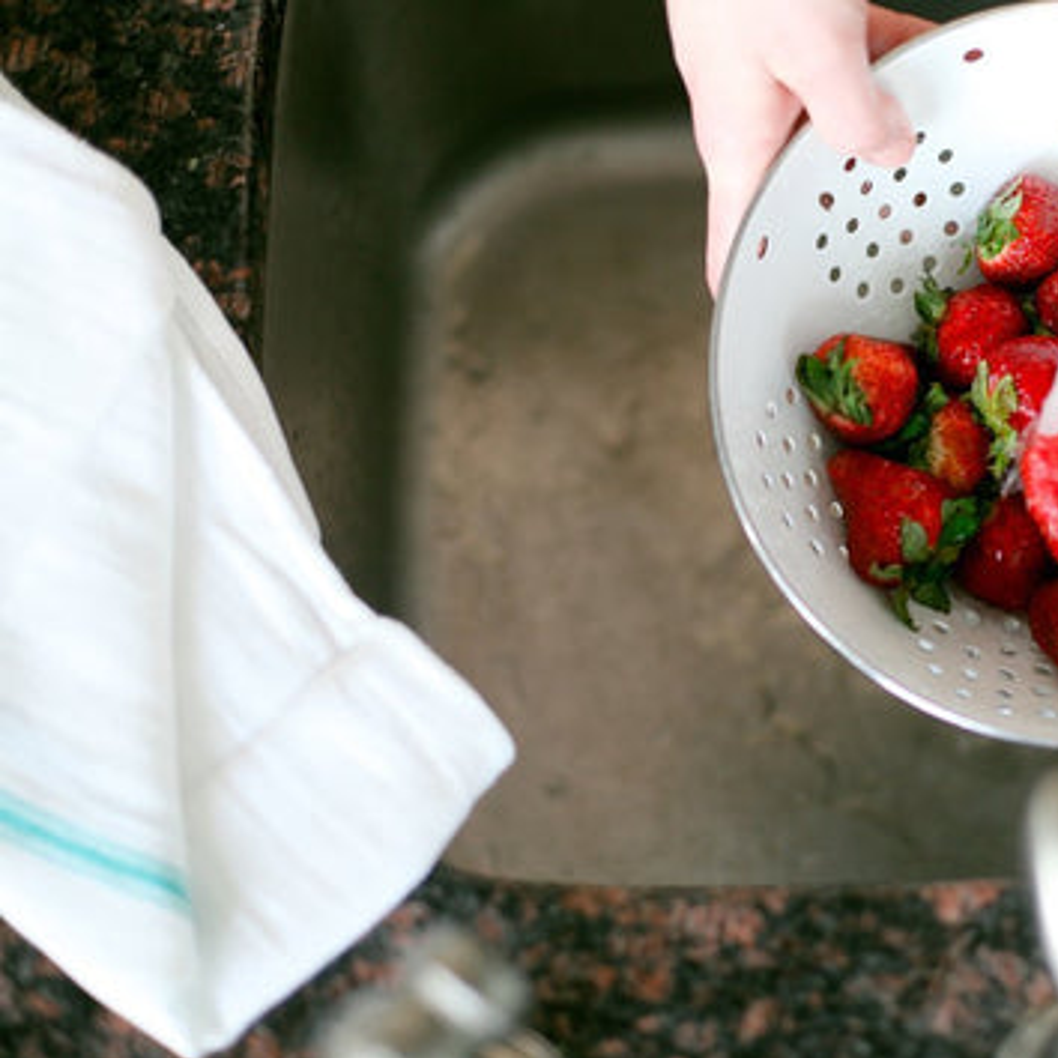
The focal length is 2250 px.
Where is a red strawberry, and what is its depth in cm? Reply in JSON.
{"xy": [901, 527], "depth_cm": 64.5}
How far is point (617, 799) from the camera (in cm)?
74.6
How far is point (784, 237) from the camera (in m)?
0.625
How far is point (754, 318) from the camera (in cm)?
61.9
